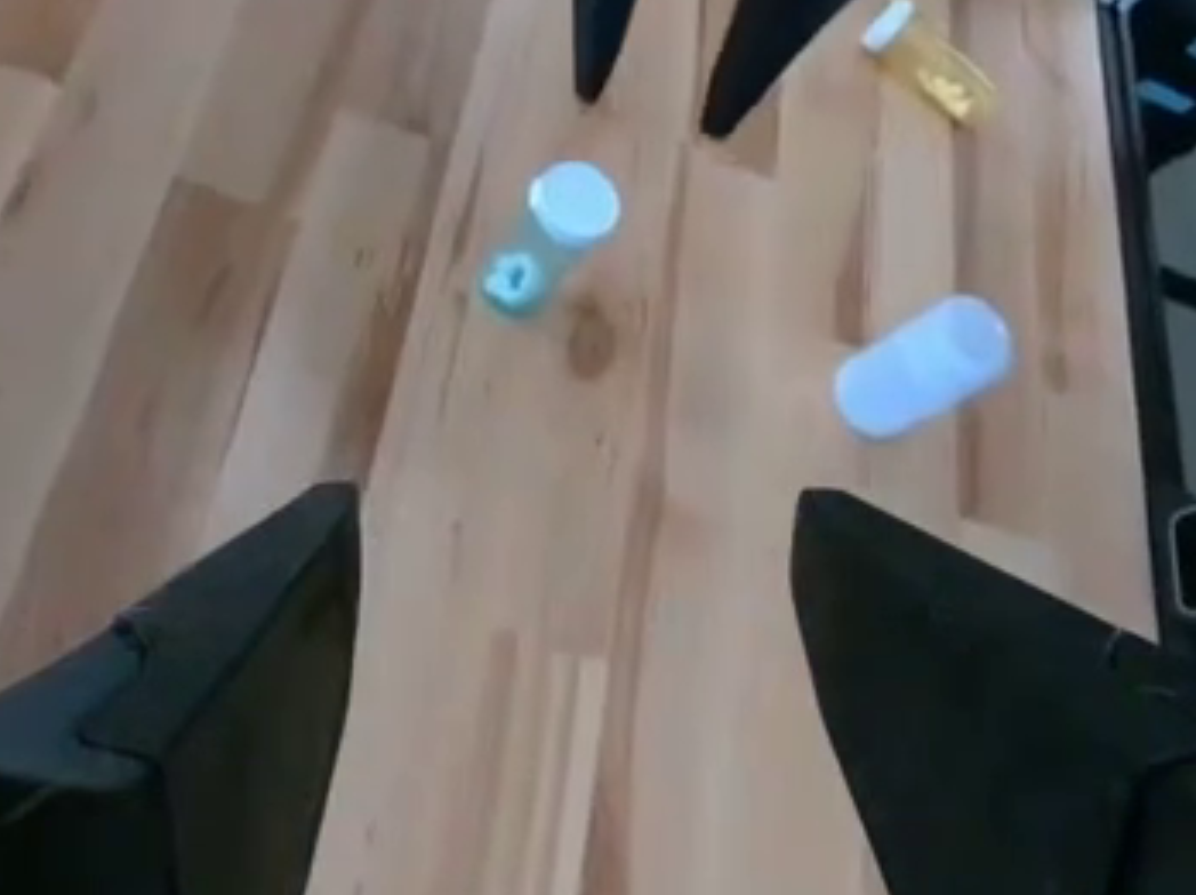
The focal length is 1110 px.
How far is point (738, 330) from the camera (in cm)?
42.1
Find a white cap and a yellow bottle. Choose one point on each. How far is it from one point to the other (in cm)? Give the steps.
White cap: pixel (570, 197), depth: about 34.2 cm
Yellow bottle: pixel (913, 49), depth: about 51.4 cm
Difference across the image: about 19.4 cm
Depth difference = 51.4 - 34.2 = 17.2 cm
Straight-line distance = sqrt(difference across the image^2 + depth difference^2) = sqrt(19.4^2 + 17.2^2) = 25.9 cm
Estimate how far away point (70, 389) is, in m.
0.330
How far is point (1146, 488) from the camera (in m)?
0.461
